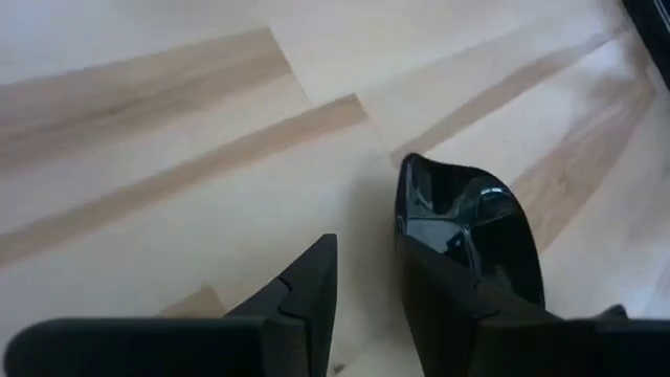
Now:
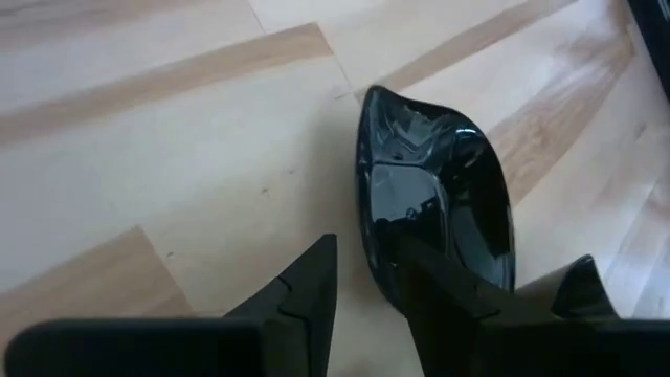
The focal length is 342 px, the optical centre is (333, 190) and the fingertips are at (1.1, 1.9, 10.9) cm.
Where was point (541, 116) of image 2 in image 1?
[564, 163]
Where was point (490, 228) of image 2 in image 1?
[518, 276]
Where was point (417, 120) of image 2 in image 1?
[447, 181]
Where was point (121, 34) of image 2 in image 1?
[197, 118]
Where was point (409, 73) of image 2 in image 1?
[438, 133]
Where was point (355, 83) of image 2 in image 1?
[390, 145]
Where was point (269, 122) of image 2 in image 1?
[316, 185]
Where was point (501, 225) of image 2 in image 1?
[531, 271]
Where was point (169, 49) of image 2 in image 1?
[233, 128]
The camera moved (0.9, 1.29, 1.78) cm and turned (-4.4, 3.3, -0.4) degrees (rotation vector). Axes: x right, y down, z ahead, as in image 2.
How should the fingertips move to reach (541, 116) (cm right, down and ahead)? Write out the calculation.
In image 1: (564, 163)
Lens distortion: small
With the camera's turn undone = (564, 163) rotated by (4.4, -3.3, 0.4) degrees = (538, 139)
Shift in y = 139 − 116 = 23 px
Pixels from centre = 139 − 190 = -51 px
Depth = (focal length × move down − pixels from centre × move ahead) ÷ shift = (342 × 1.29 − (-51) × 1.78) ÷ 23 = (441.18 − (-90.78)) ÷ 23 = 531.96 ÷ 23 = 23.1 cm
Right of the camera ≈ 14.3 cm
Down from the camera ≈ -5.0 cm
From the fingertips = (right, down, depth) − fingertips = (14.3, -5.0, 23.1) − (1.1, 1.9, 10.9) = (13.2, -6.9, 12.2) cm
Between the fingers? no
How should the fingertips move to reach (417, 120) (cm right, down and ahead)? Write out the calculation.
In image 1: (447, 181)
Lens distortion: small
With the camera's turn undone = (447, 181) rotated by (4.4, -3.3, 0.4) degrees = (426, 156)
Shift in y = 156 − 120 = 36 px
Pixels from centre = 156 − 190 = -34 px
Depth = (focal length × move down − pixels from centre × move ahead) ÷ shift = (342 × 1.29 − (-34) × 1.78) ÷ 36 = (441.18 − (-60.52)) ÷ 36 = 501.7 ÷ 36 = 13.9 cm
Right of the camera = (x − centre x) × depth ÷ focal length = (417 − 333) × 13.9 ÷ 342 = 3.4 cm
Down from the camera = (y − centre y) × depth ÷ focal length = (120 − 190) × 13.9 ÷ 342 = -2.8 cm
From the fingertips = (right, down, depth) − fingertips = (3.4, -2.8, 13.9) − (1.1, 1.9, 10.9) = (2.3, -4.7, 3.0) cm
Between the fingers? no
